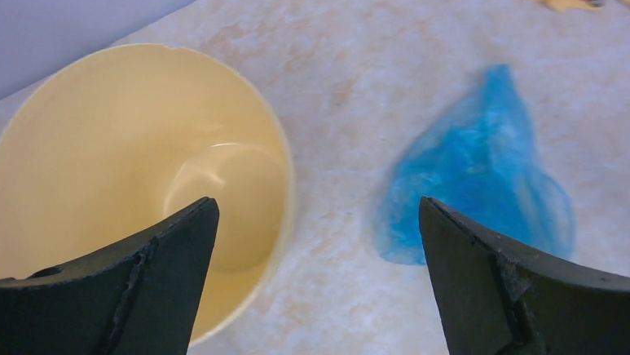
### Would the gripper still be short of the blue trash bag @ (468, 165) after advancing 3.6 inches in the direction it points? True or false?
True.

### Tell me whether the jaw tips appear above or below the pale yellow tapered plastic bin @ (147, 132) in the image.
Below.

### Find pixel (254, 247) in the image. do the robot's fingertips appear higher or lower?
Higher.

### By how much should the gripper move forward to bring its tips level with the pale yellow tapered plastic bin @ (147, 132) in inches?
7.7 inches.

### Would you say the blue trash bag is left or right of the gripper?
Right.

